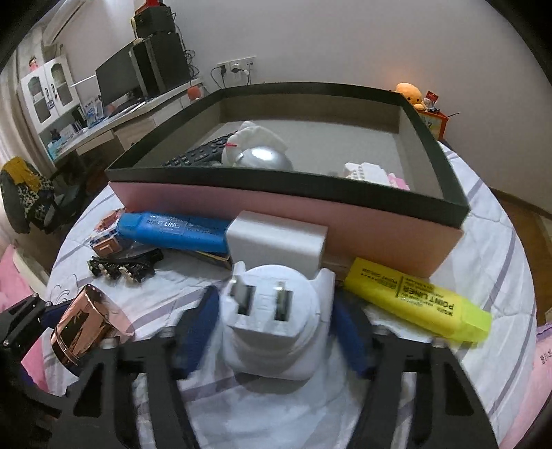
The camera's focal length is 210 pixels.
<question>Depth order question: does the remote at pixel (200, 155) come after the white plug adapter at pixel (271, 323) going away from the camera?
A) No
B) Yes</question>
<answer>B)</answer>
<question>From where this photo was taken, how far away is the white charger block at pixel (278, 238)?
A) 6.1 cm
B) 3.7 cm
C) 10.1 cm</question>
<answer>C)</answer>
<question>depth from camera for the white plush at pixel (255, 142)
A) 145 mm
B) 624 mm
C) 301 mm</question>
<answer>A)</answer>
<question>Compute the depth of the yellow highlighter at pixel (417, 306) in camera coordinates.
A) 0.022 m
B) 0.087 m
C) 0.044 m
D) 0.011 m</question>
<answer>B)</answer>
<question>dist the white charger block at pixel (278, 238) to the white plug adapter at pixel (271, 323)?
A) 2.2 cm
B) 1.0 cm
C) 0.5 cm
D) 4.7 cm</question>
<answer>D)</answer>
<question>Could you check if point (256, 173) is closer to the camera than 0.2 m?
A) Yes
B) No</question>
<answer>A)</answer>
